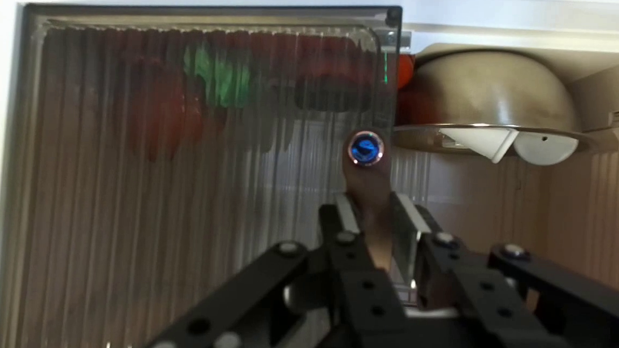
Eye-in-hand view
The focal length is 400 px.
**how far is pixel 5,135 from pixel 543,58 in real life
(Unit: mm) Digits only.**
378

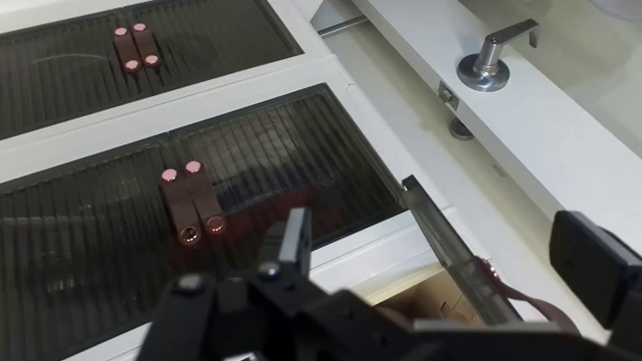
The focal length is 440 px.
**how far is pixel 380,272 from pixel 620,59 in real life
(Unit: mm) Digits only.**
835

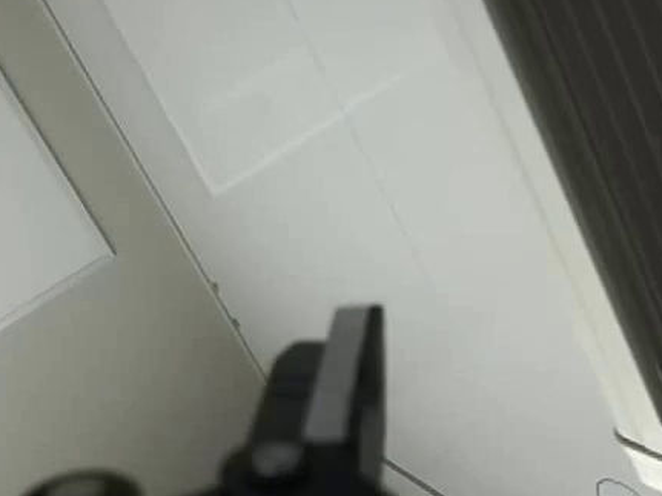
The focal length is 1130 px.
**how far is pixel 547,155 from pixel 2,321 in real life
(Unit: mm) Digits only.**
2116

